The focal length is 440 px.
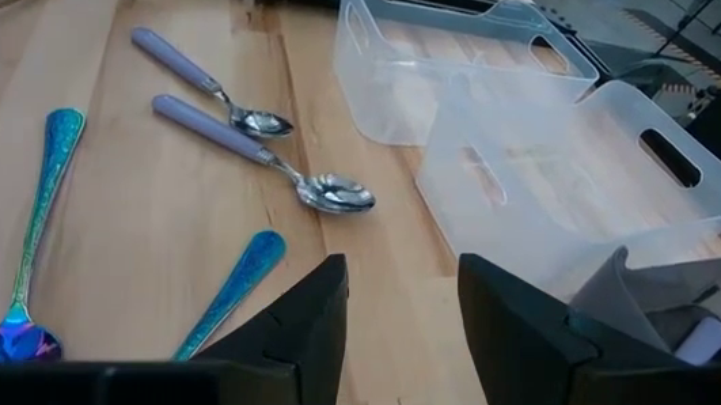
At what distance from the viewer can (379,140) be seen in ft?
1.11

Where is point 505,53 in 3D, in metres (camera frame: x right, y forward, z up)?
(0.173, 0.514, 0.177)

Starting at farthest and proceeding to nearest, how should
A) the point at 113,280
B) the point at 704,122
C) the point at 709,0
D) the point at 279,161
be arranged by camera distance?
the point at 709,0 > the point at 704,122 > the point at 279,161 > the point at 113,280

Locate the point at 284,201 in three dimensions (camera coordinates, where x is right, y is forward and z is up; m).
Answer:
(-0.047, 0.276, 0.001)

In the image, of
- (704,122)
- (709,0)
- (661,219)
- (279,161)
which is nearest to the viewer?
(279,161)

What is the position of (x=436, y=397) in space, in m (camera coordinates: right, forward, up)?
(0.038, 0.222, -0.098)

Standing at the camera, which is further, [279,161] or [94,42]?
[94,42]

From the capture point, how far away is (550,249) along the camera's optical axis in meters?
0.22

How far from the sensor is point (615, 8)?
3710mm

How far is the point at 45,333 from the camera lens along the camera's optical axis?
18.5cm

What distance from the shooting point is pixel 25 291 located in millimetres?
199

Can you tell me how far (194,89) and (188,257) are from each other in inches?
5.72

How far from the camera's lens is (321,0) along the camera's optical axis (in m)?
0.44

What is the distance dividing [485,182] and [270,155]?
0.14 metres

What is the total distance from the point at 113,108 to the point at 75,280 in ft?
0.42

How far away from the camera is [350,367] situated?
0.22 metres

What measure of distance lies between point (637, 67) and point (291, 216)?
487mm

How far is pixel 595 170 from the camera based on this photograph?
39.8cm

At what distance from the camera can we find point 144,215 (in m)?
0.24

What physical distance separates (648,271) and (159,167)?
29.1 centimetres

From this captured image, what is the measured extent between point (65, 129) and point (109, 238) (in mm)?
84

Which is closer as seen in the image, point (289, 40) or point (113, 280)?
point (113, 280)

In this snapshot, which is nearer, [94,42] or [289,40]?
[94,42]
